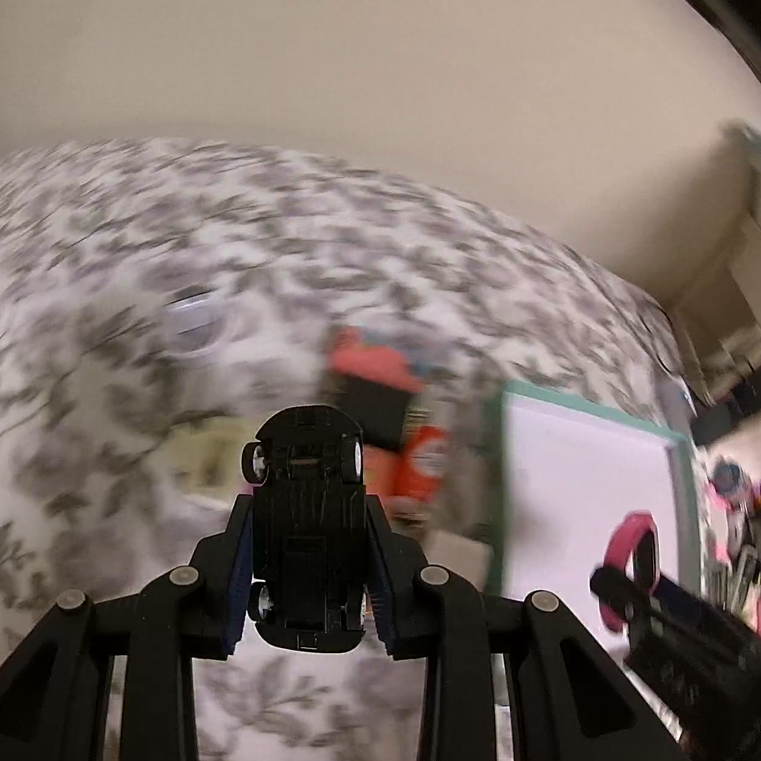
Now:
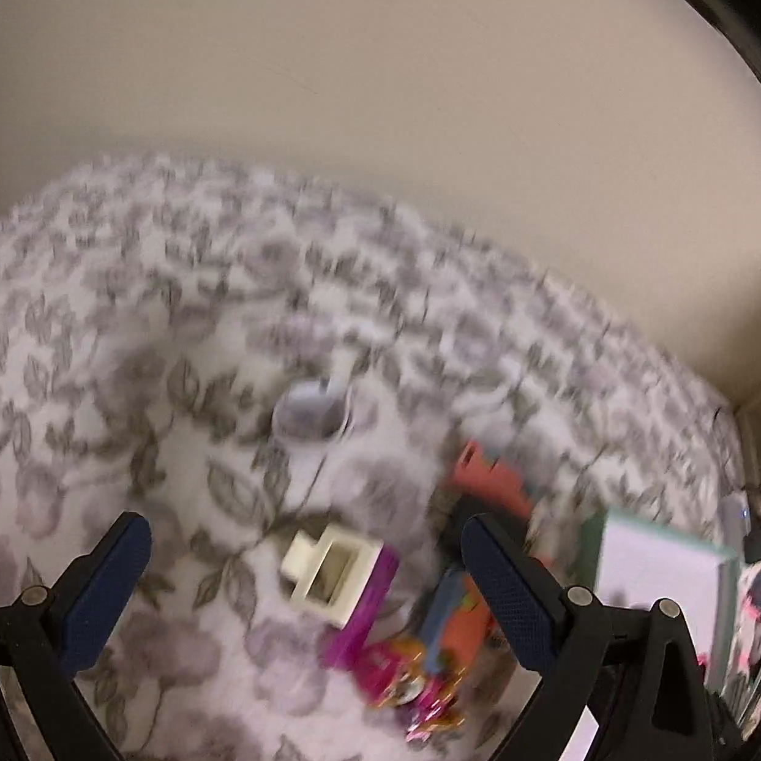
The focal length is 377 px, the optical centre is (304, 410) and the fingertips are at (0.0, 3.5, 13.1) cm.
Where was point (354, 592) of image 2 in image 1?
[237, 472]
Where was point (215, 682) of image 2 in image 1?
[134, 587]
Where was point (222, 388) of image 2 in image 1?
[120, 324]
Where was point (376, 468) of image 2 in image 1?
[259, 368]
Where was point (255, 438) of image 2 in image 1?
[148, 359]
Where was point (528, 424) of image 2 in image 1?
[415, 315]
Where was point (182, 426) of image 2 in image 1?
[87, 362]
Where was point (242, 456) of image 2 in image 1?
[138, 376]
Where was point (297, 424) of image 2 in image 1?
[183, 341]
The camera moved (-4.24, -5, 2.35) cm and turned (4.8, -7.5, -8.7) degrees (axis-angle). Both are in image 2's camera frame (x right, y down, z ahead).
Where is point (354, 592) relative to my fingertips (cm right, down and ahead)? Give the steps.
Same point in image 1: (237, 472)
Lens distortion: too large to triangulate
Depth by eye ≈ 18.5 cm
Right of the camera ≈ 2.7 cm
Down from the camera ≈ 9.8 cm
Offset = (right, down, depth) − fingertips = (2.7, 9.8, 18.5) − (0.0, 3.5, 13.1) = (2.7, 6.3, 5.4) cm
Between the fingers? no
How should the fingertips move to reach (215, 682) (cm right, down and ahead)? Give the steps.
Same point in image 1: (134, 587)
Lens distortion: too large to triangulate
Depth by eye ≈ 17.6 cm
Right of the camera ≈ -5.3 cm
Down from the camera ≈ 16.1 cm
Offset = (right, down, depth) − fingertips = (-5.3, 16.1, 17.6) − (0.0, 3.5, 13.1) = (-5.3, 12.6, 4.5) cm
Between the fingers? no
